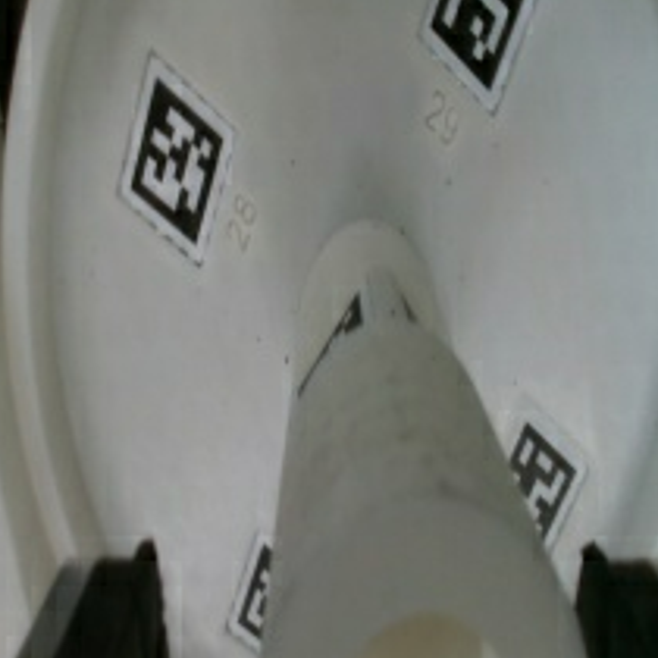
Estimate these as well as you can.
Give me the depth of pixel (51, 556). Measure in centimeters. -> It's about 15.0 cm away.
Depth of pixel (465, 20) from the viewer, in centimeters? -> 13.3 cm from the camera.
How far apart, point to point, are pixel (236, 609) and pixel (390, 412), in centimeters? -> They're about 11.6 cm apart.
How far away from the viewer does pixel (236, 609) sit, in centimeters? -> It's 17.0 cm away.
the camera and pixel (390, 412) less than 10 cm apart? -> yes
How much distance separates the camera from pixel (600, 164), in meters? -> The camera is 0.140 m from pixel (600, 164).
